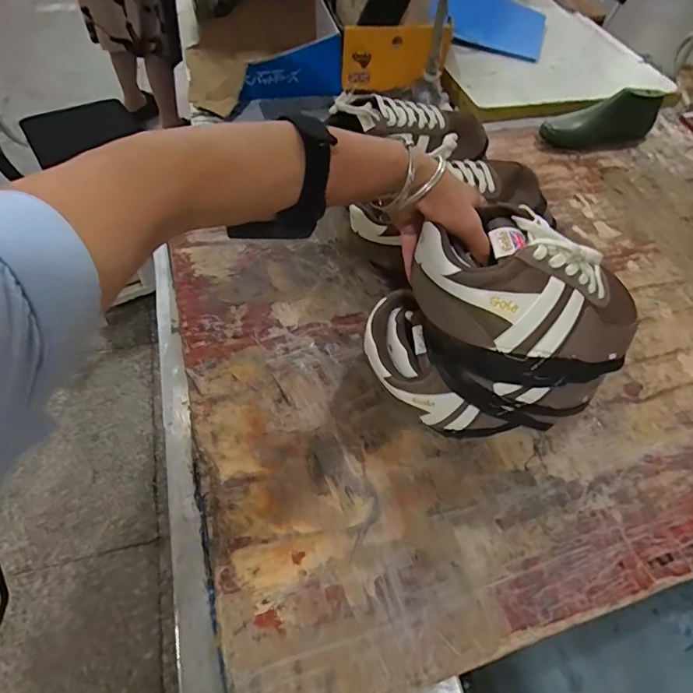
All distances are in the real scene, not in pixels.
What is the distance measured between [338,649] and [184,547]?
0.587 feet

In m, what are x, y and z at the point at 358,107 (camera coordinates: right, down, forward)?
(0.017, -0.334, 0.656)

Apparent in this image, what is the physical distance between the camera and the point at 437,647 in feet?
1.38

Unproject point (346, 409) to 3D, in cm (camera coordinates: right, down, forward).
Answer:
(0.0, 7.5, 55.4)

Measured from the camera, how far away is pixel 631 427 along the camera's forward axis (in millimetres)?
569

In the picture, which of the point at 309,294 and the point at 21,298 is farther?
the point at 309,294

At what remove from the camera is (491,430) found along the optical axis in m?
0.55

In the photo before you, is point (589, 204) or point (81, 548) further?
point (81, 548)

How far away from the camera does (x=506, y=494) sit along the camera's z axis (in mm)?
510

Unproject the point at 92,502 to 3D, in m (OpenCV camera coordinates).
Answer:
(-0.636, 0.390, 1.176)

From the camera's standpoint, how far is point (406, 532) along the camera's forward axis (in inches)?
18.84

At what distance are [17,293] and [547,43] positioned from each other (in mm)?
1297

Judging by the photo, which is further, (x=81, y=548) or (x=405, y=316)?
(x=81, y=548)

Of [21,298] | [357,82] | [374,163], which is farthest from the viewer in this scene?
[357,82]

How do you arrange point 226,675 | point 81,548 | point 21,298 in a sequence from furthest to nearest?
point 81,548
point 226,675
point 21,298

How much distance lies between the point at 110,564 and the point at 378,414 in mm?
913

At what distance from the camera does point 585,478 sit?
529 millimetres

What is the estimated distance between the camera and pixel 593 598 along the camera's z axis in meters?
0.46

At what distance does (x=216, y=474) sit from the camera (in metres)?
0.50

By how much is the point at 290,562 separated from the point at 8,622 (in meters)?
0.96

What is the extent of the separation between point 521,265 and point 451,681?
37.3 cm

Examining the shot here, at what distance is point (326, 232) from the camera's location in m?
0.74

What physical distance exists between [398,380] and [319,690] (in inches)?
11.25
